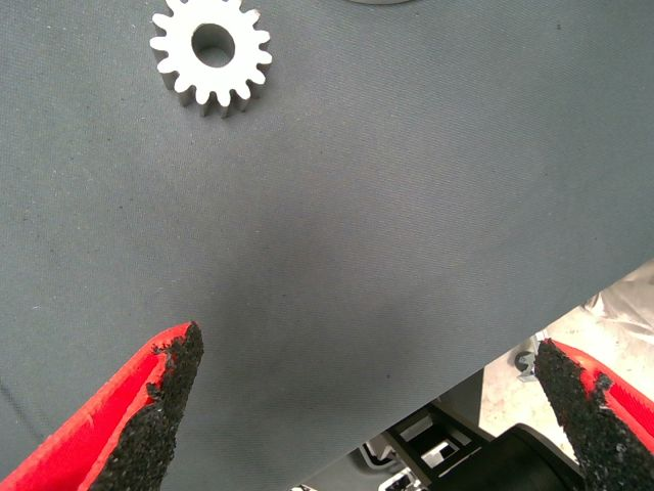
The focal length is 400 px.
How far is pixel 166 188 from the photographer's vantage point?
0.528 feet

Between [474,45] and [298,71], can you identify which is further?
[474,45]

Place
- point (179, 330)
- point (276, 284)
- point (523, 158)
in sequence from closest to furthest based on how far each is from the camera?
point (179, 330) → point (276, 284) → point (523, 158)

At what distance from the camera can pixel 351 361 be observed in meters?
0.196

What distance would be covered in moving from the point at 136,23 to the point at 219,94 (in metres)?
0.047

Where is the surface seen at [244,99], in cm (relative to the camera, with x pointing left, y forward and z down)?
(3.3, 14.6, -5.5)

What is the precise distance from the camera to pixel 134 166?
156 mm

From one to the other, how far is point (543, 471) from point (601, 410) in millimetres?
455

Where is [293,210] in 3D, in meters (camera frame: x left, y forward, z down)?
(0.018, 0.177, -0.018)

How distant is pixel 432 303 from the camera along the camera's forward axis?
0.673 ft

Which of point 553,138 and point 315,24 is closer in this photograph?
point 315,24

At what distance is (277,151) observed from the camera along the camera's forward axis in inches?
6.76

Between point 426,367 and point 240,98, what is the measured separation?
0.157m

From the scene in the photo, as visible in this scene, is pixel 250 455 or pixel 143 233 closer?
pixel 143 233

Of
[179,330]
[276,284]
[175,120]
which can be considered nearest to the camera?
[179,330]

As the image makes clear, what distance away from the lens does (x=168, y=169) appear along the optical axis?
0.525 ft

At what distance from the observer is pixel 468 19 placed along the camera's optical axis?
0.189 metres

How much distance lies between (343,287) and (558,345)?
11.0 centimetres

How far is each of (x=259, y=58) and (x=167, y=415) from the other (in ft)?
0.396

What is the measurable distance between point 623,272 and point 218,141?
0.799 ft

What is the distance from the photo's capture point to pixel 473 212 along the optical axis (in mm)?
205

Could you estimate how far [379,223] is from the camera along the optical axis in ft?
0.625

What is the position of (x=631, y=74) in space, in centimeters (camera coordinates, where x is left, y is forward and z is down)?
(-16.8, 22.2, -9.9)
